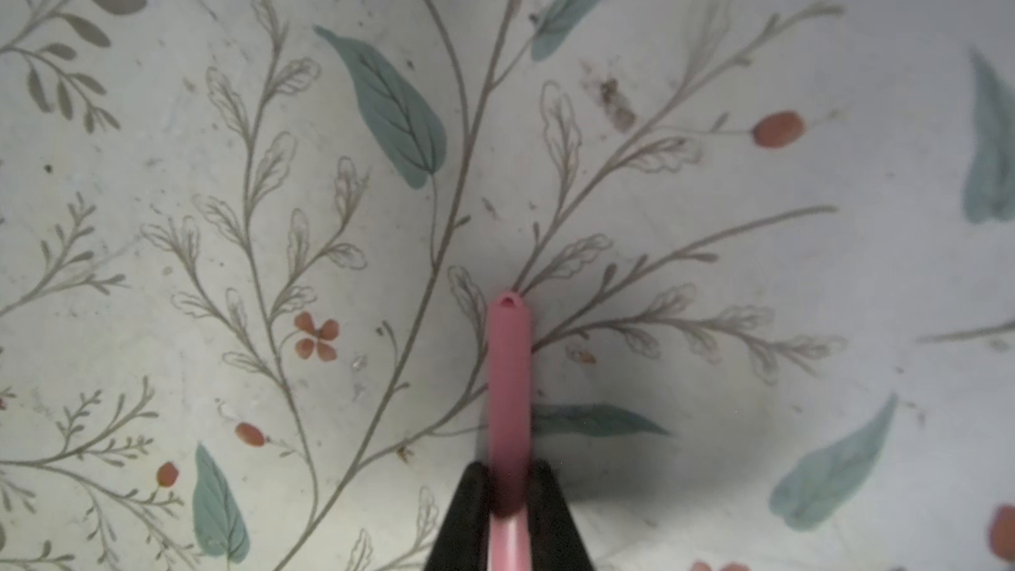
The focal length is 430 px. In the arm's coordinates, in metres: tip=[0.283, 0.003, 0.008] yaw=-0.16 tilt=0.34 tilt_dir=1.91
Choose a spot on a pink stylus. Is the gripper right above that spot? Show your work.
Pink stylus: at (508, 370)
Where the gripper would land: (515, 482)
Gap right in the image ≈ -0.001 m
Gap up in the image ≈ 0.026 m
Image right, in the arm's axes = (cos(yaw), sin(yaw)) = (cos(-0.16), sin(-0.16)) = (0.987, -0.159)
Image up, in the arm's axes = (-sin(yaw), cos(yaw)) = (0.159, 0.987)
Move = gap right * image right + gap up * image up = -0.001 * (0.987, -0.159) + 0.026 * (0.159, 0.987) = (0.003, 0.026) m
New position = tip + move = (0.283, 0.003) + (0.003, 0.026) = (0.286, 0.029) m
Distance to move = sqrt(0.003^2 + 0.026^2) = 0.026 m
Lined up (within 0.02 m)? 0.026 >= 0.02, so no
